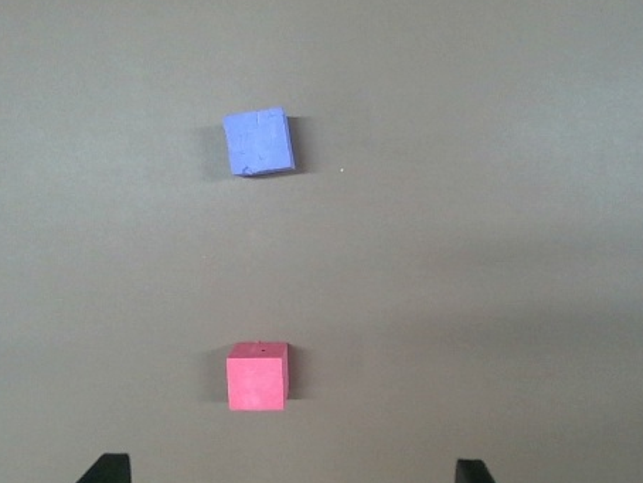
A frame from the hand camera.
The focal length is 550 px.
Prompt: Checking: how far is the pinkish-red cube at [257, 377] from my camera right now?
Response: About 58.9 cm from the camera.

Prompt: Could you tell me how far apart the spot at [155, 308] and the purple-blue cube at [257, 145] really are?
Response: I get 22.8 cm.

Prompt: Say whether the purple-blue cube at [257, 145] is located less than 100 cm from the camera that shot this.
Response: yep

